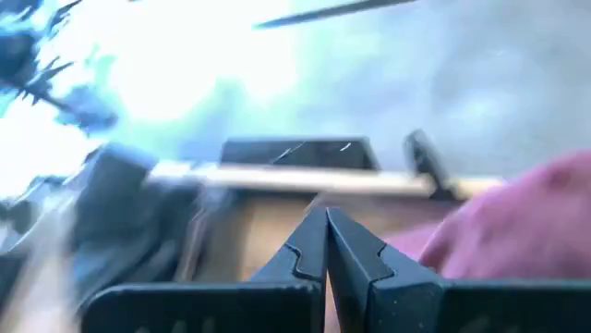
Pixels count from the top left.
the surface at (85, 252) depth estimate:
12.3 in.
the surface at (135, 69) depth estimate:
80.1 in.
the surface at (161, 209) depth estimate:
12.9 in.
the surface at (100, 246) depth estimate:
12.3 in.
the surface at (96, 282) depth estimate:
11.1 in.
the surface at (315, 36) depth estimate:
64.7 in.
